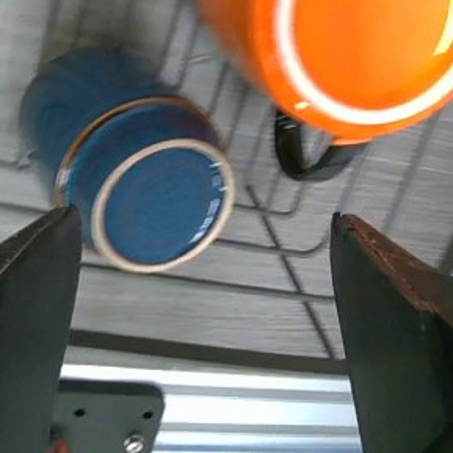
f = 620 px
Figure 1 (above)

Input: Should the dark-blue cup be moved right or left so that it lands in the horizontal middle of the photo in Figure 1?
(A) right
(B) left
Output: (A)
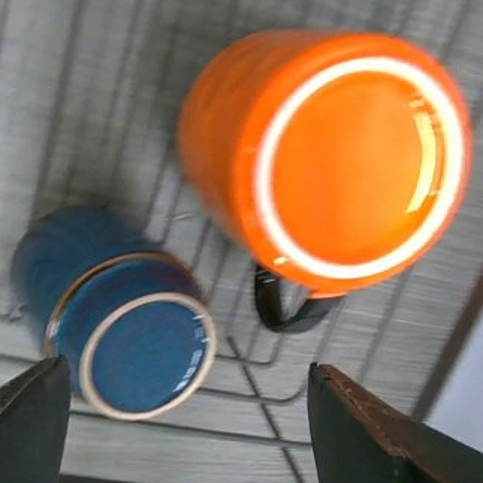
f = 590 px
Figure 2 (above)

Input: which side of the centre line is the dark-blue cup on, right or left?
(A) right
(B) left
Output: (B)
